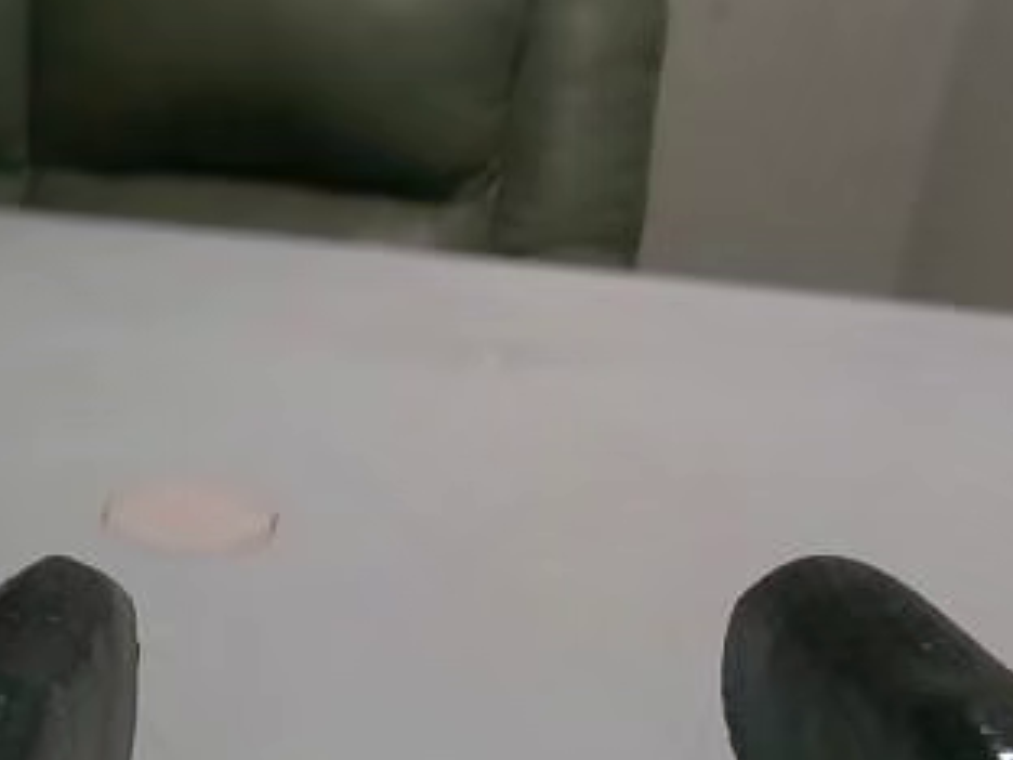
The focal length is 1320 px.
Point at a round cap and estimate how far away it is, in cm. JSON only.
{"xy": [193, 518], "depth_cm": 36.7}
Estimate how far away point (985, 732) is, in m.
0.072
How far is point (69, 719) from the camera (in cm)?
7.8
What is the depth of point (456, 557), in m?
0.360
